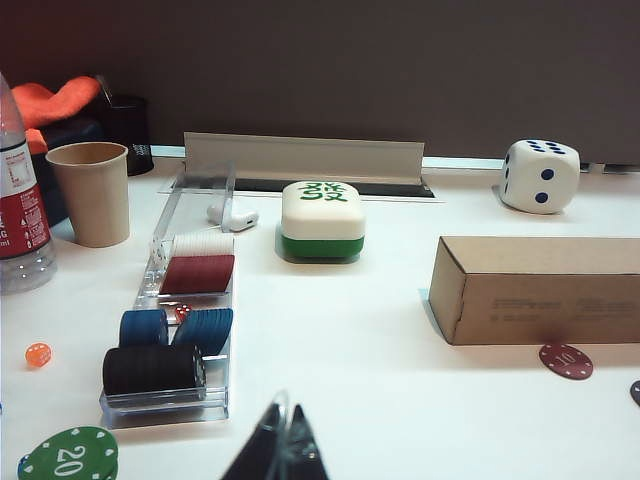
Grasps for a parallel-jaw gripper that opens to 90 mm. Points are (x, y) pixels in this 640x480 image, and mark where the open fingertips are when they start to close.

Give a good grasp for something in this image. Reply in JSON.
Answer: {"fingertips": [[24, 375], [51, 344]]}

